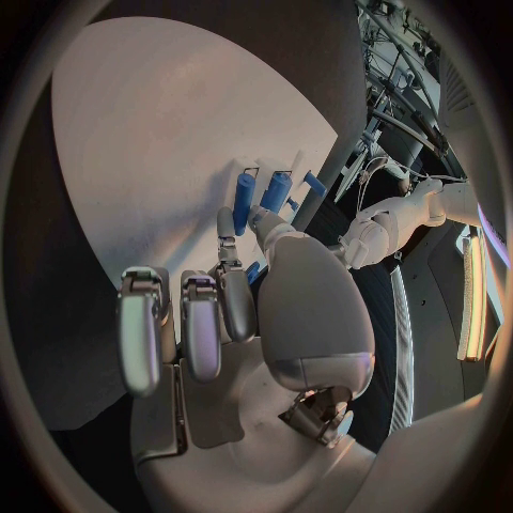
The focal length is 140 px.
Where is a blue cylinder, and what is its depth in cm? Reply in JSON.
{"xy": [280, 184], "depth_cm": 13.2}
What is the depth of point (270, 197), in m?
0.143
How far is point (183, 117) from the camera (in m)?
0.060
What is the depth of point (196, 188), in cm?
9.8
